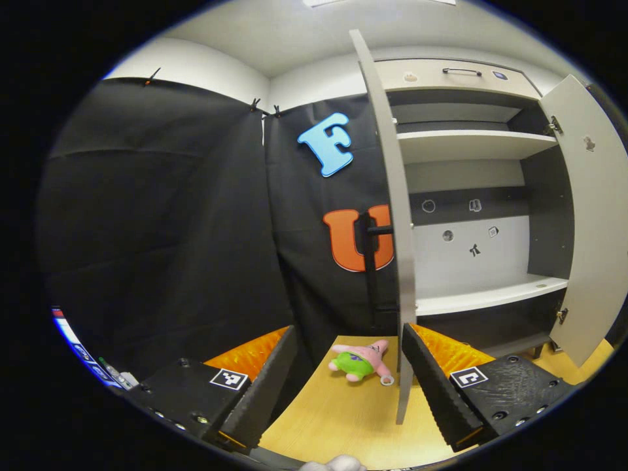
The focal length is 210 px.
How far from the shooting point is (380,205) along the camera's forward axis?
86.0cm

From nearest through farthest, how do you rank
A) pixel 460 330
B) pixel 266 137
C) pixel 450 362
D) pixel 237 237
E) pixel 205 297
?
pixel 450 362 < pixel 460 330 < pixel 205 297 < pixel 237 237 < pixel 266 137

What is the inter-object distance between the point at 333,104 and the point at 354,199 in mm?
587

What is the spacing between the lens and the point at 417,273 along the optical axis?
0.629 metres

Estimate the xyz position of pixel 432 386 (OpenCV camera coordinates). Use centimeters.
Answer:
(5.1, 8.3, 6.2)

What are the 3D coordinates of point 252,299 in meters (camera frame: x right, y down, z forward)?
(-0.276, 0.306, 0.842)

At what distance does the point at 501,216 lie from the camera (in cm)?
48.2

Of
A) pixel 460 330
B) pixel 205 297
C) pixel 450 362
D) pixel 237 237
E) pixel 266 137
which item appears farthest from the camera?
pixel 266 137

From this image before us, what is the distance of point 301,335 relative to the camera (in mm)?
1053

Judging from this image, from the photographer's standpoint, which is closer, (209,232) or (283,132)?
(209,232)

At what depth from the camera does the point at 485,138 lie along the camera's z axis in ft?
1.001

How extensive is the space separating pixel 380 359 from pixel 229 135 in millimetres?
1202

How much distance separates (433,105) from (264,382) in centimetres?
67.9

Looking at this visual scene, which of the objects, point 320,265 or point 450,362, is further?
point 320,265

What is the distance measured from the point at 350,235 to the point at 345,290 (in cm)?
29.4

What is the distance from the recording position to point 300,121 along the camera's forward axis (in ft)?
3.087

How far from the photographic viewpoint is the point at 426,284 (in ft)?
2.033

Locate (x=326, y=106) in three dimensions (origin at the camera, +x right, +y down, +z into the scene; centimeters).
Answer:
(3.0, -74.8, 88.8)

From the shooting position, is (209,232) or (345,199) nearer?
(209,232)

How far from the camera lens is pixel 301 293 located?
3.332ft

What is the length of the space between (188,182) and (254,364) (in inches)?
31.36

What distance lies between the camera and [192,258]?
67.3 cm

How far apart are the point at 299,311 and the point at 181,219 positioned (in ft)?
2.478
